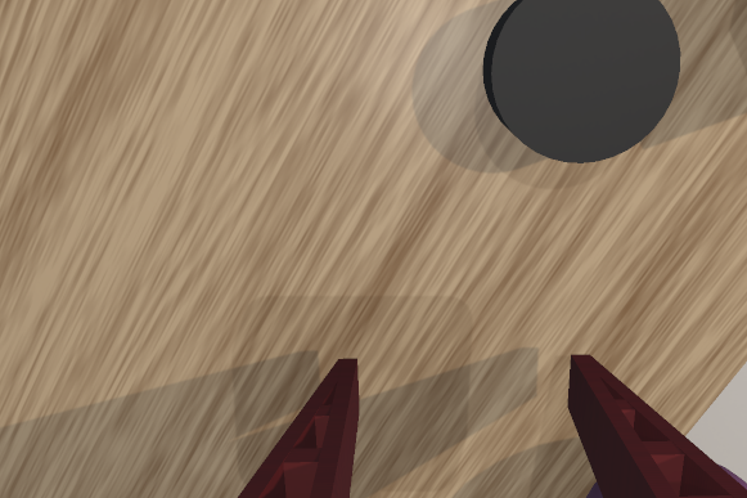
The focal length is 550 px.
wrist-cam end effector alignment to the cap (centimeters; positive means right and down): 2, -6
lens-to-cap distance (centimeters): 9
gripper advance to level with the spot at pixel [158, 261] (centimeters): 1
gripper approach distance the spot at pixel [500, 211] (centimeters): 1
